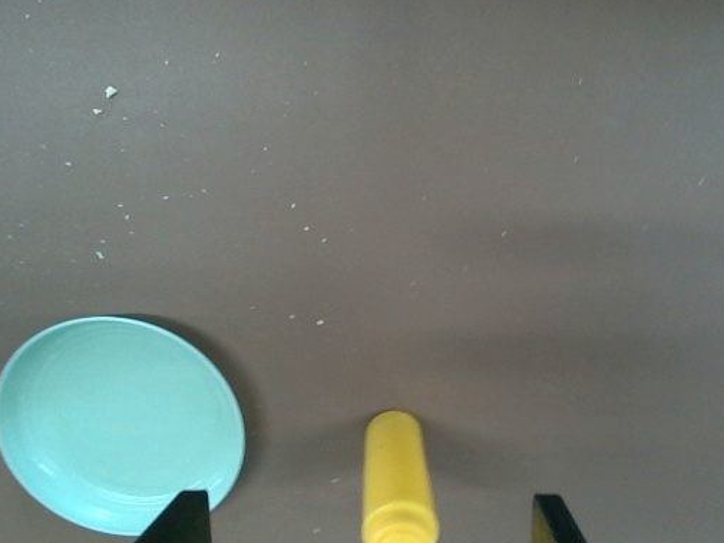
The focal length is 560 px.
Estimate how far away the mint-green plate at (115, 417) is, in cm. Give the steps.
Actual span ≈ 19.7 cm
Edges: (6, 460), (227, 384)
Span in pixels = sqrt((227 - 6)^2 + (460 - 384)^2) = 234 px
Depth = focal length * actual span / span in pixels = 560 * 19.7 / 234 = 47.1 cm
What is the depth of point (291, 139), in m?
0.414
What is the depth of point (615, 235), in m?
0.441
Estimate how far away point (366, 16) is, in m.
0.392
